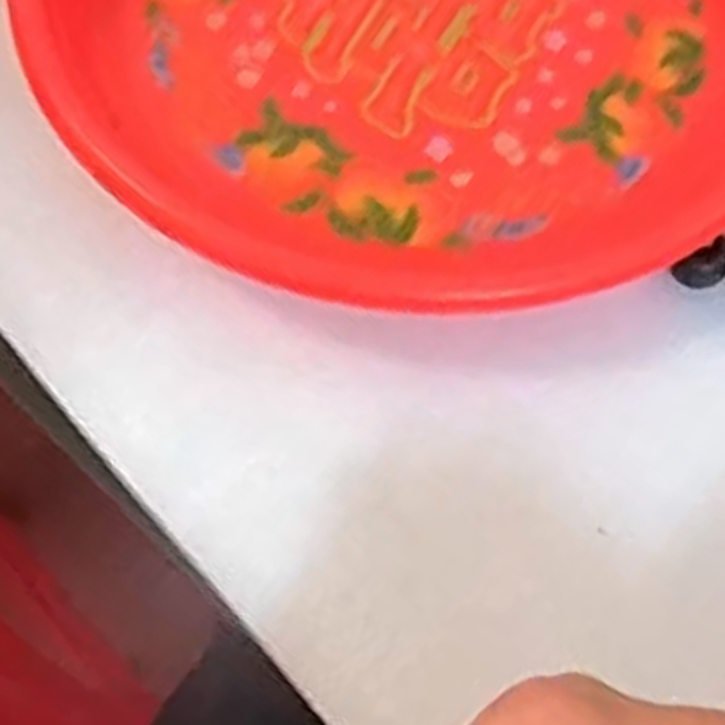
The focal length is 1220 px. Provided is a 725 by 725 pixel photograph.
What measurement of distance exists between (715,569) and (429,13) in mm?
195

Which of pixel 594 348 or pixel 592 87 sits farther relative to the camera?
pixel 592 87

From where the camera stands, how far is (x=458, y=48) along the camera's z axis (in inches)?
15.09

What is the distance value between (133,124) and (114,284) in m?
0.052

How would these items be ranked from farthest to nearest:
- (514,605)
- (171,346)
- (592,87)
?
(592,87)
(171,346)
(514,605)

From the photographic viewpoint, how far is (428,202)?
357 millimetres

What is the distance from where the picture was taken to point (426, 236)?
35.1cm

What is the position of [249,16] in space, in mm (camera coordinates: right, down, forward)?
(-35, -108, 387)

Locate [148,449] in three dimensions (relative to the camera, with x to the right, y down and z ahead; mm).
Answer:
(-57, 23, 331)

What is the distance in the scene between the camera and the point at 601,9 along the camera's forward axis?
39.1cm

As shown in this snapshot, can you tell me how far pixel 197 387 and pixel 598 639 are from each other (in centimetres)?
12.5

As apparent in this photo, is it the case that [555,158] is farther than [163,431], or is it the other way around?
[555,158]

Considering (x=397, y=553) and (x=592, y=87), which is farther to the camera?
(x=592, y=87)

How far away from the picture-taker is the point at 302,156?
0.363m

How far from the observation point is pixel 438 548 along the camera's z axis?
1.021ft

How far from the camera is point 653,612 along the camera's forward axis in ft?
1.005

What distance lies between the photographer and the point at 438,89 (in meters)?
0.376

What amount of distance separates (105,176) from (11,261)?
0.036m

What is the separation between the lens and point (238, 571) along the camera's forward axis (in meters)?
0.312

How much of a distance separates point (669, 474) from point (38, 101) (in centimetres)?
20.8

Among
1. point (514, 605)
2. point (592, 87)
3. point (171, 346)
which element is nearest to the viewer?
point (514, 605)

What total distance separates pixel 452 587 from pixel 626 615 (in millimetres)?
45

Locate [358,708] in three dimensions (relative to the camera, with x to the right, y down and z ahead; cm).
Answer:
(-0.1, 8.5, 30.0)
